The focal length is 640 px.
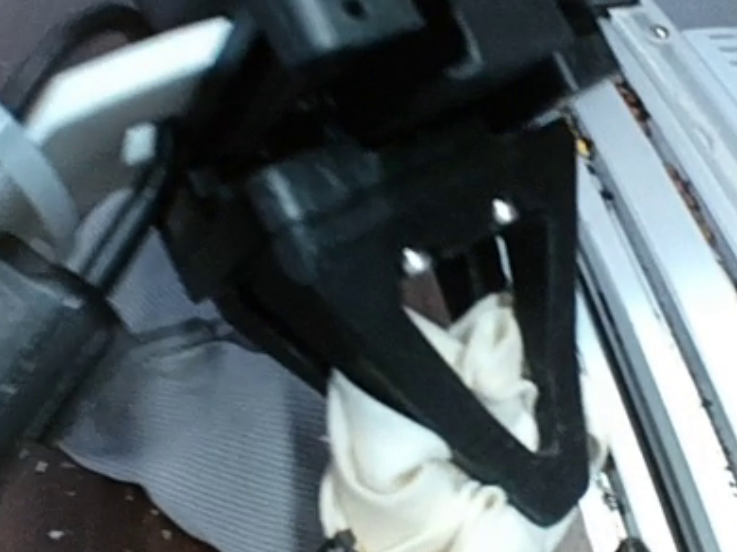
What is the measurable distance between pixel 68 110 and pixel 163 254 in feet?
0.505

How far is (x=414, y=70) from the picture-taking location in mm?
83

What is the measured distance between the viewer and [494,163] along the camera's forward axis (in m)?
0.108

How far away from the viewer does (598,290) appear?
0.659 feet

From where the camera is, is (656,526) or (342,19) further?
(656,526)

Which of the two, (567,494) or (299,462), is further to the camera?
(299,462)

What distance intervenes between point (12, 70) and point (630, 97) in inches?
13.80

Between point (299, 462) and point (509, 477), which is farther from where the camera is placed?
point (299, 462)

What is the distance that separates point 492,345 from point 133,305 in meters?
0.143

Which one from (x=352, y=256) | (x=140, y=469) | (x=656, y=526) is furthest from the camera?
(x=140, y=469)

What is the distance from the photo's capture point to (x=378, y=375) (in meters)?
0.100

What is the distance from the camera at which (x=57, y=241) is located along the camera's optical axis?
88mm

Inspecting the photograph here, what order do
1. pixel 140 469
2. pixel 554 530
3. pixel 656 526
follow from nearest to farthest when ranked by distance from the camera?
pixel 554 530 < pixel 656 526 < pixel 140 469

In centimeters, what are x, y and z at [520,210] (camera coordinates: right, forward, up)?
(2.8, 11.3, 1.2)

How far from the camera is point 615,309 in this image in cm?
19.4

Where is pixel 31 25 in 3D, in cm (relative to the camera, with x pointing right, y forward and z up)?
(-23.7, 37.4, 16.4)

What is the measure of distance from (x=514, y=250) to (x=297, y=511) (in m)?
0.092

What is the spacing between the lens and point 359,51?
75mm

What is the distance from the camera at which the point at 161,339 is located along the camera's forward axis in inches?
8.00

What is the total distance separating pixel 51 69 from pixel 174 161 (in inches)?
1.20

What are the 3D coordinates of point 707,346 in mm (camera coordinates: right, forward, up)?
(104, 175, -23)

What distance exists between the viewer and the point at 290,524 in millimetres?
162

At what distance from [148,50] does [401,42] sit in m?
0.037
